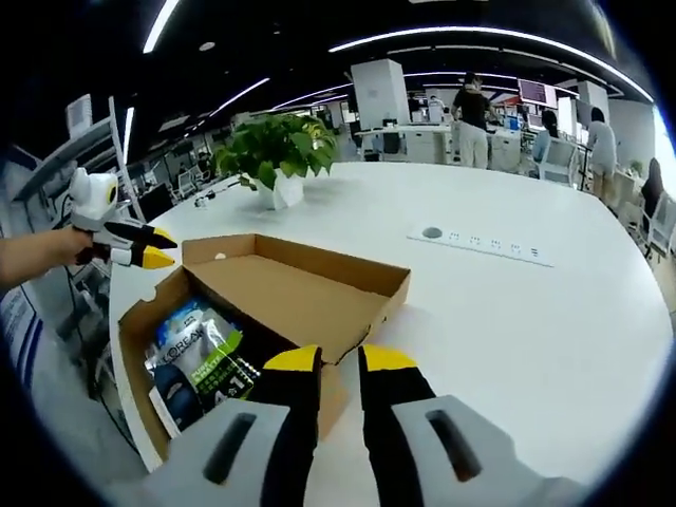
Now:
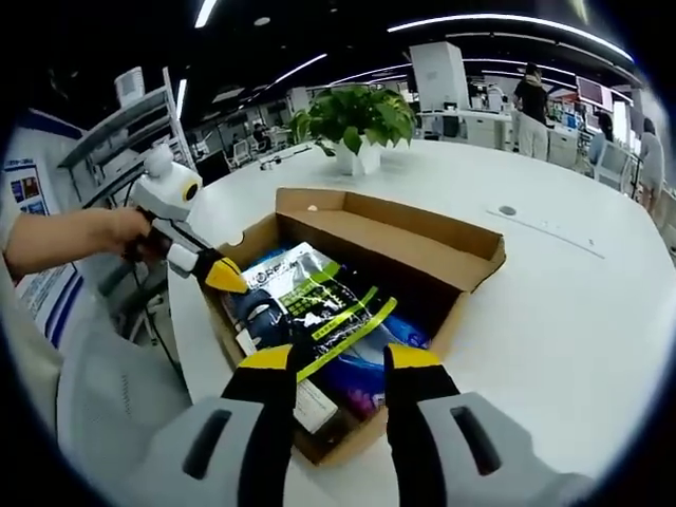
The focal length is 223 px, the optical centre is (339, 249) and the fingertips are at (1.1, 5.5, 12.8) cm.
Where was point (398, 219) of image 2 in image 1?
[308, 262]
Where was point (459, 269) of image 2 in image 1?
[348, 323]
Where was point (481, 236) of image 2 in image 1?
[387, 273]
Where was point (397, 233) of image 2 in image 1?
[305, 280]
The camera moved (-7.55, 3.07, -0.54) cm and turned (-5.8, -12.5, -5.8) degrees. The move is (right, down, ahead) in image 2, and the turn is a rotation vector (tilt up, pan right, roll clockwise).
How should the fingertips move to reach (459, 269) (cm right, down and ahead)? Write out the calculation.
In image 1: (348, 323)
Lens distortion: too large to triangulate
Depth: about 19.2 cm
Right of the camera: about 11.6 cm
Down from the camera: about 1.9 cm
From the fingertips = (right, down, depth) - fingertips = (11.6, 1.9, 19.2) - (1.1, 5.5, 12.8) = (10.5, -3.6, 6.4) cm
Between the fingers? no
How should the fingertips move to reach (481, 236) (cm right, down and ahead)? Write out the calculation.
In image 1: (387, 273)
Lens distortion: too large to triangulate
Depth: about 25.3 cm
Right of the camera: about 18.9 cm
Down from the camera: about -1.8 cm
From the fingertips = (right, down, depth) - fingertips = (18.9, -1.8, 25.3) - (1.1, 5.5, 12.8) = (17.8, -7.3, 12.5) cm
Between the fingers? no
